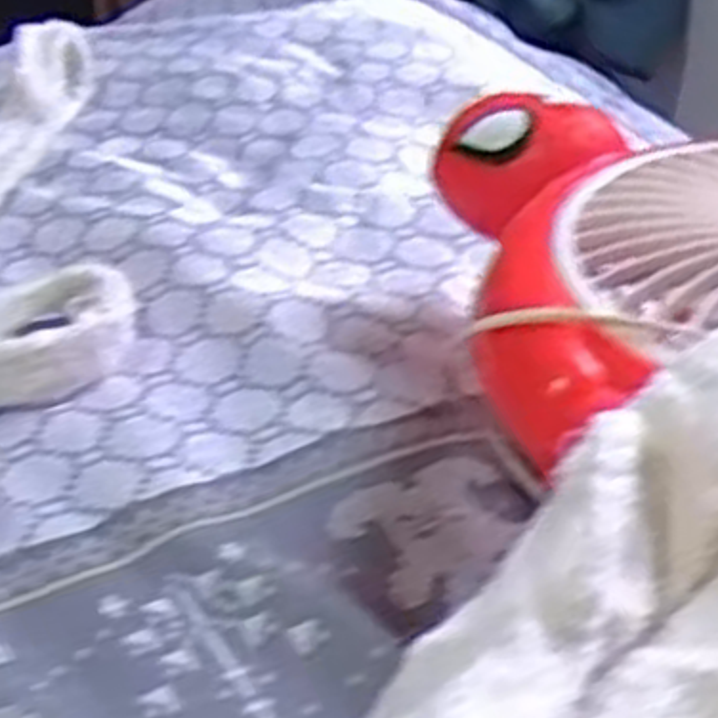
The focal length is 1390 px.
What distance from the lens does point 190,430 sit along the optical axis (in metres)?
0.597

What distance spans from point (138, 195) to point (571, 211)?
0.987 feet

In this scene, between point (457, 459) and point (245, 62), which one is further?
point (245, 62)

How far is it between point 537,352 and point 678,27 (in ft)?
3.907

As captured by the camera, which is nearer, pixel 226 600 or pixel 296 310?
pixel 226 600

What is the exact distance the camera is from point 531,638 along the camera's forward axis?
0.394 meters

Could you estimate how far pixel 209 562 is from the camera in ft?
1.727

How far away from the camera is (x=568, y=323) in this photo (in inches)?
19.34

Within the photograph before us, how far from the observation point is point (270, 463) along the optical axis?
1.899ft

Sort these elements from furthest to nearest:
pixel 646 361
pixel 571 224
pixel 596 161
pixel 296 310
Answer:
pixel 296 310
pixel 596 161
pixel 571 224
pixel 646 361

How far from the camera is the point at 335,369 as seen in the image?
0.630m

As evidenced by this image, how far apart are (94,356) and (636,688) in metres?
0.311

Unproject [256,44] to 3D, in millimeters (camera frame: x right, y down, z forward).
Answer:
(-69, -214, 936)

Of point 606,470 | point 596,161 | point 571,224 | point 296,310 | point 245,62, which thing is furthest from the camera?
point 245,62

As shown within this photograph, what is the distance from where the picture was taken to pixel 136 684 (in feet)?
1.594

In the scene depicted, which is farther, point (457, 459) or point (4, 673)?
point (457, 459)

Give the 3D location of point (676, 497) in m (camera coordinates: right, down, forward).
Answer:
(0.095, 0.041, 0.430)

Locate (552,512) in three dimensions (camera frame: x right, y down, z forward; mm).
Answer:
(58, 46, 430)

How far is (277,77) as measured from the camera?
0.882 meters

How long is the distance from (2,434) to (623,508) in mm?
302

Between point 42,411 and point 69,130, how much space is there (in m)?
0.300

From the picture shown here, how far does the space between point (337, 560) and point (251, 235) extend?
24.3 centimetres

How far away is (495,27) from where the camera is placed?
96.0cm
